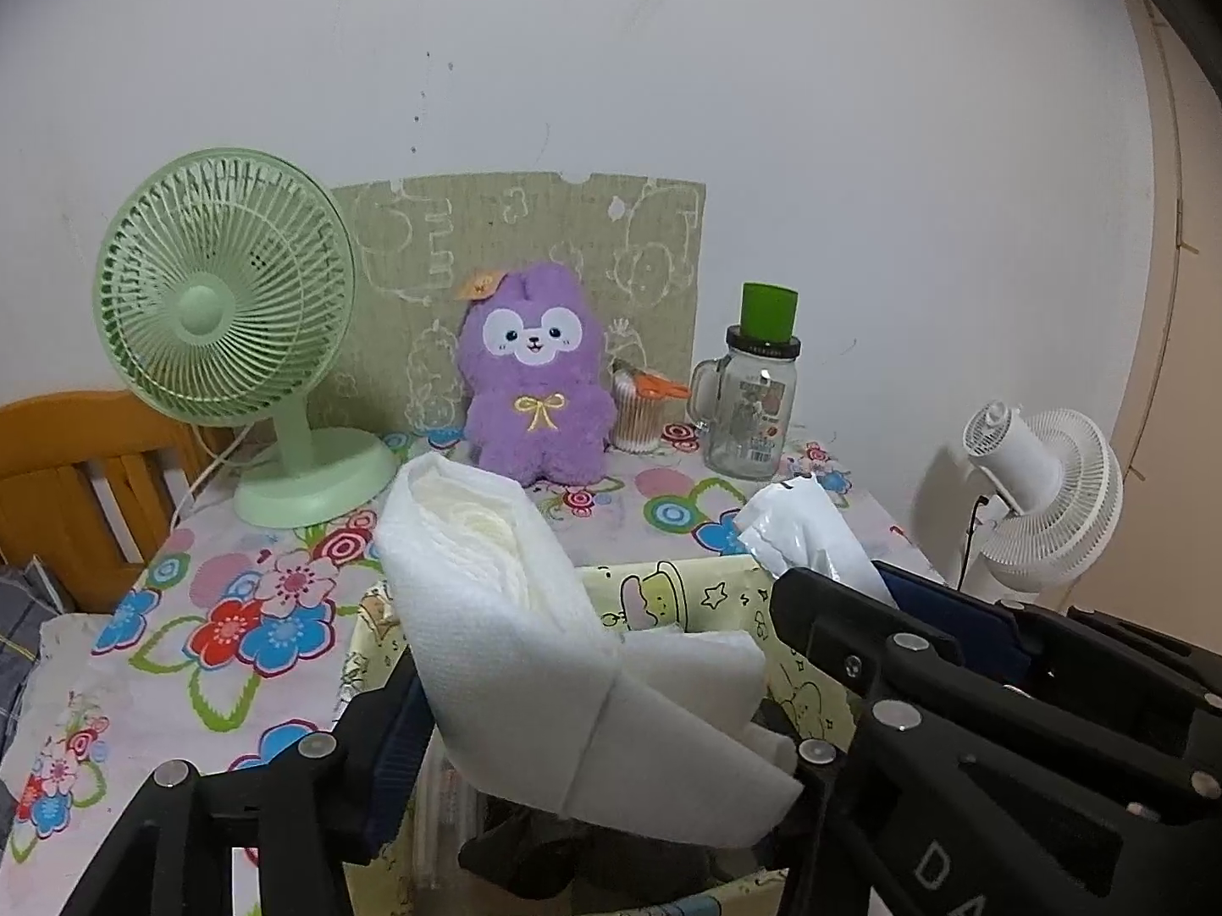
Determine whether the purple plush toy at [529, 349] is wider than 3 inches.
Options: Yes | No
Yes
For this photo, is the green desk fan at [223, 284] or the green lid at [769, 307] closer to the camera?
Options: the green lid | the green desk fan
the green desk fan
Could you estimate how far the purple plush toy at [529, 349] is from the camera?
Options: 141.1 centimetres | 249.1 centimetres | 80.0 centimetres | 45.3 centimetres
45.3 centimetres
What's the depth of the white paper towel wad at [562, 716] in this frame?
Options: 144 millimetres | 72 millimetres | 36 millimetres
72 millimetres
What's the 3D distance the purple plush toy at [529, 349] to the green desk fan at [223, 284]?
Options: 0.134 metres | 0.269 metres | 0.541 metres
0.269 metres
